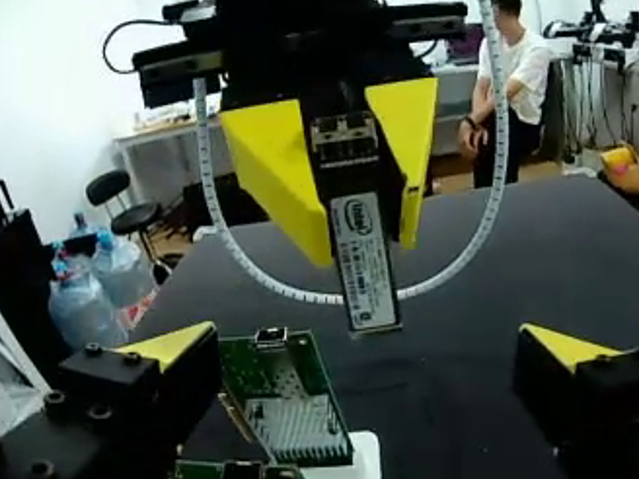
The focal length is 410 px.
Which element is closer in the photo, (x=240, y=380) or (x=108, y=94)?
(x=240, y=380)

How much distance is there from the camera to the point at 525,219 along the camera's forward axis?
20.24 inches

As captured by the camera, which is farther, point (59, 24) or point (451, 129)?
point (451, 129)

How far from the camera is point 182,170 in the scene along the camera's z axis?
3211mm

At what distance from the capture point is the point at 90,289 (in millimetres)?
1456

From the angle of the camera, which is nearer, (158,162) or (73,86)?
(73,86)

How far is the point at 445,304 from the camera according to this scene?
414mm

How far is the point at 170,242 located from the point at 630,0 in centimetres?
374.4

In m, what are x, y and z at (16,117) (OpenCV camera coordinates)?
(-1.600, -0.545, 1.634)

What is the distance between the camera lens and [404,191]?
0.416ft

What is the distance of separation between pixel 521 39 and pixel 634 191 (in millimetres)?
861

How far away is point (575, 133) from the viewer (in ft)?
6.873

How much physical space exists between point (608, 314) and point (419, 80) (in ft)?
1.074

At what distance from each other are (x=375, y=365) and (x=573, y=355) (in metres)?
0.301

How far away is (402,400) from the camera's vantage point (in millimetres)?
322

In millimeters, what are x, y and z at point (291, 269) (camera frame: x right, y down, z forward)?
(-38, 41, 546)

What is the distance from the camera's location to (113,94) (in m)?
2.475
